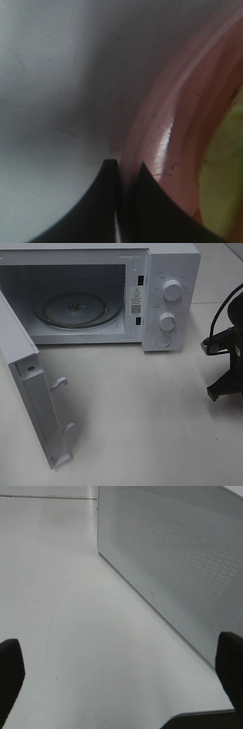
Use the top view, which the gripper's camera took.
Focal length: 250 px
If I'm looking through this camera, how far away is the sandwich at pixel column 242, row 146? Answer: Approximately 0.113 m.
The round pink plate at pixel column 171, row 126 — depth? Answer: Approximately 0.113 m.
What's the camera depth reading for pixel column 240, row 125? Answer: Approximately 0.111 m.
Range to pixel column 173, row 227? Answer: Approximately 0.067 m.
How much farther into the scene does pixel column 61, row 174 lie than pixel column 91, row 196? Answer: Approximately 0.060 m.
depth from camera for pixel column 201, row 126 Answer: Approximately 0.116 m.
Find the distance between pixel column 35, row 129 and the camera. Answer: Approximately 0.128 m.
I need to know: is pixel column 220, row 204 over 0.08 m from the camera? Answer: Yes.
